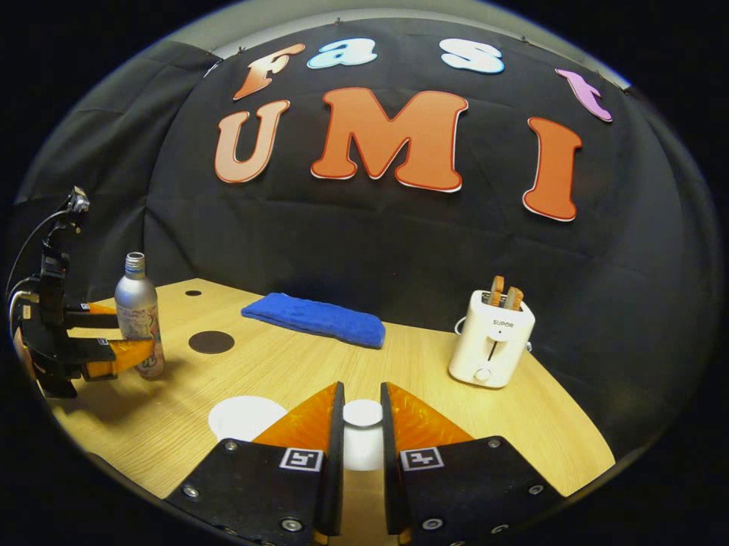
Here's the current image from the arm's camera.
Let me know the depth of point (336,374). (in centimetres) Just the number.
39.6

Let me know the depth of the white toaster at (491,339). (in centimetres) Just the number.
34.0

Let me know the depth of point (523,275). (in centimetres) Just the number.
48.4

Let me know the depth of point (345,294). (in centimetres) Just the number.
65.8

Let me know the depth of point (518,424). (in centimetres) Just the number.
23.9

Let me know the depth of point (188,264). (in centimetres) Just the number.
78.3

